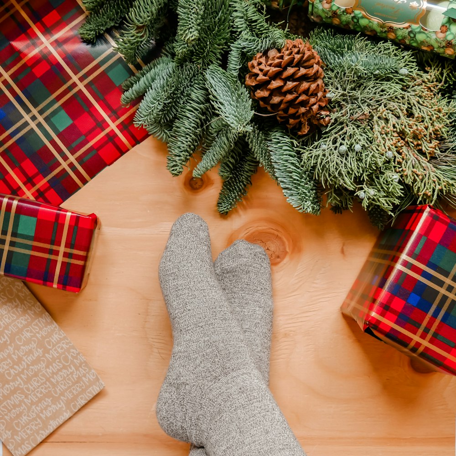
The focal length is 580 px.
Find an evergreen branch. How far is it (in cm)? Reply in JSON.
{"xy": [188, 126], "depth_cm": 66.5}
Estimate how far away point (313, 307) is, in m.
0.76
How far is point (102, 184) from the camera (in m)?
0.73
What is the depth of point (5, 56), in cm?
72.3
